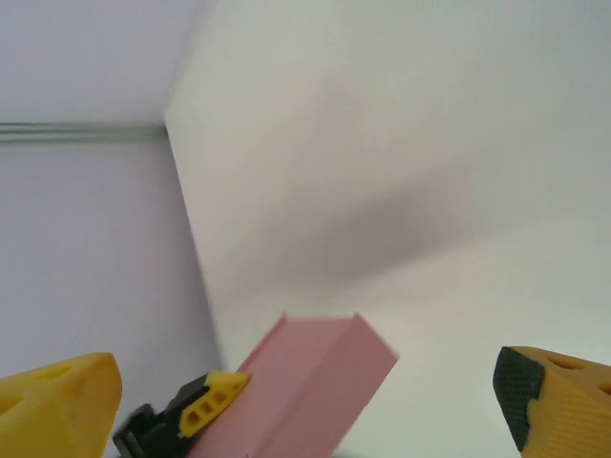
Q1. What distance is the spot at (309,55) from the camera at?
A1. From the lens, the spot at (309,55) is about 40.2 centimeters away.

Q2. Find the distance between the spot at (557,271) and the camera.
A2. The camera sees the spot at (557,271) at a depth of 24.1 centimeters.

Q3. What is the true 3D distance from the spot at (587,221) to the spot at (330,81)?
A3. The real-world distance between the spot at (587,221) and the spot at (330,81) is approximately 26.1 centimeters.

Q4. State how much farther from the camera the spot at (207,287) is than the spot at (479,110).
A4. Behind the spot at (479,110), at a greater camera distance, sits the spot at (207,287), by 49.9 centimeters.

